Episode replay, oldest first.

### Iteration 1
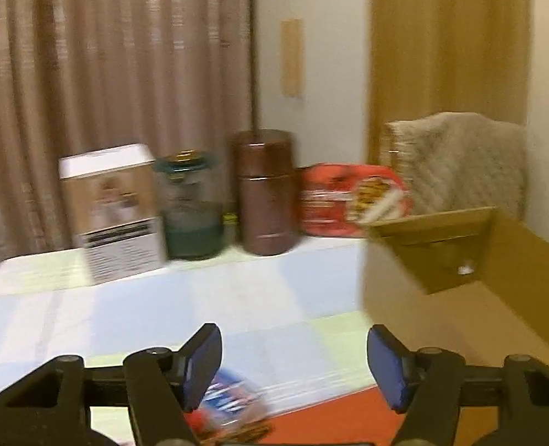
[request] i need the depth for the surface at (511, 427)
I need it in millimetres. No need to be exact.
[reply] 58 mm
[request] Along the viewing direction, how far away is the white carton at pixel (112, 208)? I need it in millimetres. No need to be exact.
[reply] 582 mm
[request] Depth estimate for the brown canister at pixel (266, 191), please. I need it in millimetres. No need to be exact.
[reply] 655 mm

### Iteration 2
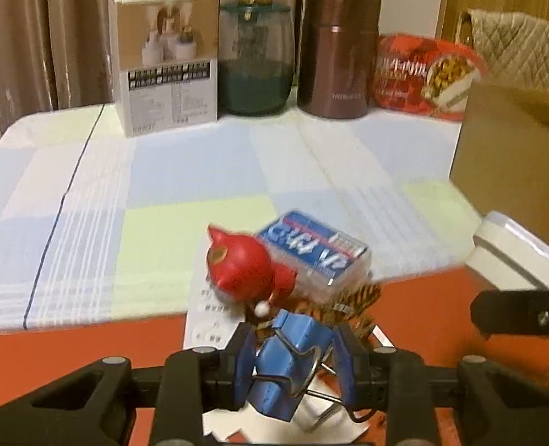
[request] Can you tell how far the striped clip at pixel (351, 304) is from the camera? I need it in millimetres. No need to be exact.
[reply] 295 mm
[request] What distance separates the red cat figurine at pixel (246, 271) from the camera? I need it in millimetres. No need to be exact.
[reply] 258 mm

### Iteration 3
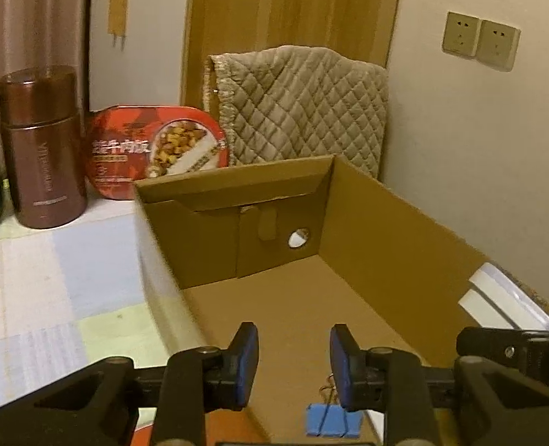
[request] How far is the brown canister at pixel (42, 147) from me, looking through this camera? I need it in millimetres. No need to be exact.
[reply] 438 mm

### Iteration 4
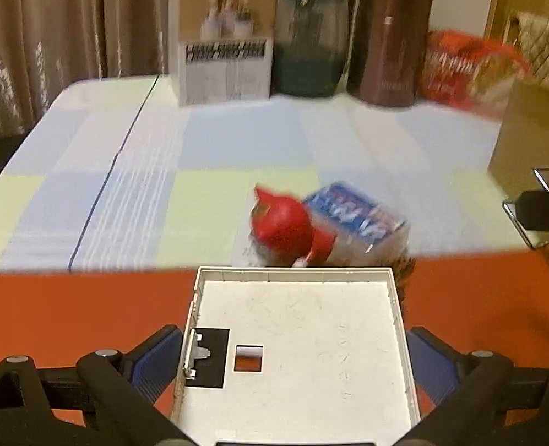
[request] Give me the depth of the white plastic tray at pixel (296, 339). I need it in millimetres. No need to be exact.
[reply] 155 mm
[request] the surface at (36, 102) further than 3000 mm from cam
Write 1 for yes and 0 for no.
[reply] 0
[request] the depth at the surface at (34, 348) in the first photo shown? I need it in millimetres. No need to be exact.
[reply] 470 mm
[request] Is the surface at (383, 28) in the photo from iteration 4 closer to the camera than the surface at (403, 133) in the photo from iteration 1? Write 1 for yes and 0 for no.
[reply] 1
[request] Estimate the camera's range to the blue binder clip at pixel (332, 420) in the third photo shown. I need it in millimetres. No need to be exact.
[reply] 288 mm
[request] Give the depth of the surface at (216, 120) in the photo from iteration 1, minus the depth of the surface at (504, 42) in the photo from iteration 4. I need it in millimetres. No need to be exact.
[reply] 911 mm
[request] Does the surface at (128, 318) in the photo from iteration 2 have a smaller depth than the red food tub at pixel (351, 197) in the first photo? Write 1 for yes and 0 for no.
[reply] 1
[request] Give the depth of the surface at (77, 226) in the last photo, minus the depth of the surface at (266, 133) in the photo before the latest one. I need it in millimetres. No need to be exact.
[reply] -361 mm
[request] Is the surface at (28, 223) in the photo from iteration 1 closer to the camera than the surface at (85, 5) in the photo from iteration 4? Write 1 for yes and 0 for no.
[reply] 0
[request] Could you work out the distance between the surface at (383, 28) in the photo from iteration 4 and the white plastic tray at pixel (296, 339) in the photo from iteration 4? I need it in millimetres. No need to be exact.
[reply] 516 mm
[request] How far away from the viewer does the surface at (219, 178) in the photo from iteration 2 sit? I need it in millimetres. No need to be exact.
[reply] 445 mm
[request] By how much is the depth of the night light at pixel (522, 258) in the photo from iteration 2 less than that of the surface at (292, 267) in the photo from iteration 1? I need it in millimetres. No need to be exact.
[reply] 505 mm
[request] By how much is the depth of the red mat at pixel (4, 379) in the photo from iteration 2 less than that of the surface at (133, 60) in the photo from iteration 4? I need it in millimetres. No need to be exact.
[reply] 1093 mm
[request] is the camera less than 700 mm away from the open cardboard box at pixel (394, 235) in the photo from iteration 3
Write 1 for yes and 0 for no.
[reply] 1
